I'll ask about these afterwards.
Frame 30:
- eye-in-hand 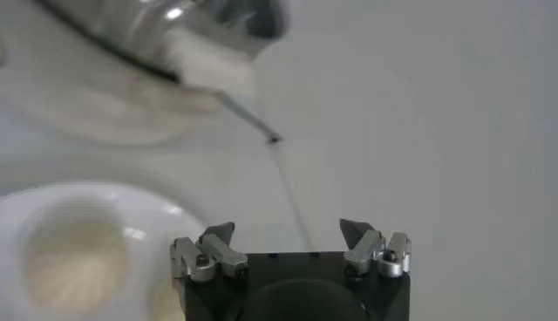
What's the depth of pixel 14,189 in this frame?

Around 10.6 in.

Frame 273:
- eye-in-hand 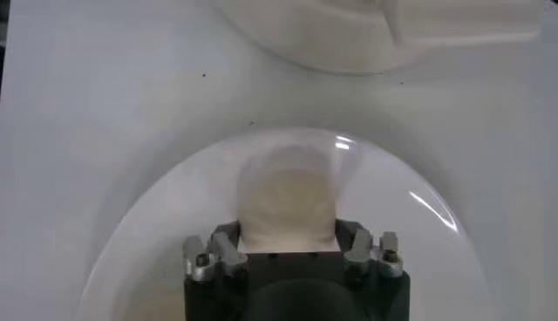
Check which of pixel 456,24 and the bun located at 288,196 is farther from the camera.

The bun located at 288,196.

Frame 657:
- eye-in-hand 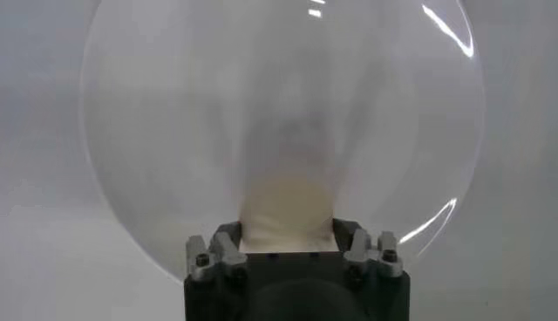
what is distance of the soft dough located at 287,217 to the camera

Around 9.0 in.

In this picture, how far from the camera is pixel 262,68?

Around 9.4 in.

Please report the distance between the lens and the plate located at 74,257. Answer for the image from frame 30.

Around 10.7 in.

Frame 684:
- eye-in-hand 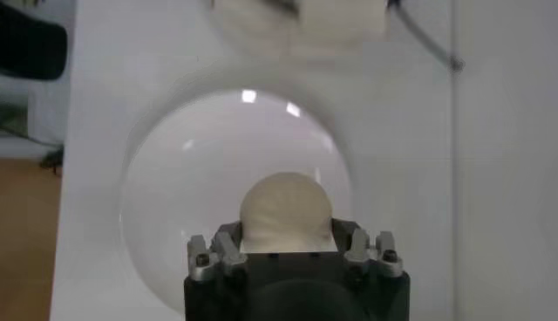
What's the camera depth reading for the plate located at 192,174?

Around 15.7 in.

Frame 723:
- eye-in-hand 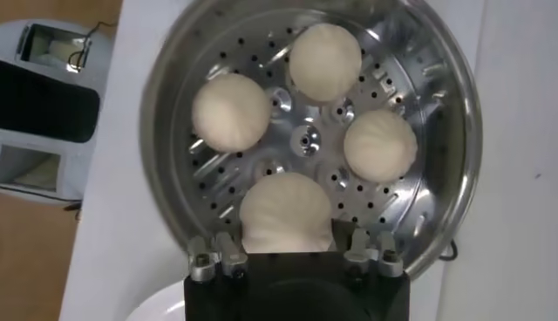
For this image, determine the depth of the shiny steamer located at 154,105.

Around 9.1 in.

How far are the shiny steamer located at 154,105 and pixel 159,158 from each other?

Around 1.8 in.

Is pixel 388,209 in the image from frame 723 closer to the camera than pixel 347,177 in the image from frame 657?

No.

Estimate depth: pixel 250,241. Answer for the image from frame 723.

Around 8.9 in.

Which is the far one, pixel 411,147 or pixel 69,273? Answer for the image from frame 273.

Pixel 411,147.

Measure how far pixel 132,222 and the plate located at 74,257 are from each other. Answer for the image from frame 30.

Around 2.5 in.

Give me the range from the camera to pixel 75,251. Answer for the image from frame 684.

Around 14.4 in.

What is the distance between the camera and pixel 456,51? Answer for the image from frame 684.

Around 19.9 in.

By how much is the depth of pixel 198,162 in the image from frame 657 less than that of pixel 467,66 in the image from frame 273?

2.3 in.

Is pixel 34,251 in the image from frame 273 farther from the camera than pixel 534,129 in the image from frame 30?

No.

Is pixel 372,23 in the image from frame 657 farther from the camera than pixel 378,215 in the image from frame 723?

No.

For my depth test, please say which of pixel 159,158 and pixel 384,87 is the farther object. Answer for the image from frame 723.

Pixel 384,87.

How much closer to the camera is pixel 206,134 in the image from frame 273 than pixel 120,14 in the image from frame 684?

5.7 in.

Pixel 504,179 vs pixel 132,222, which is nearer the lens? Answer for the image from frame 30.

Pixel 132,222.

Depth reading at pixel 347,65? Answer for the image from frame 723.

Around 10.8 in.

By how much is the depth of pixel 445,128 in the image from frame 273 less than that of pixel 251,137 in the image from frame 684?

5.3 in.

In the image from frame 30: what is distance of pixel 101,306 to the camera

Around 10.8 in.

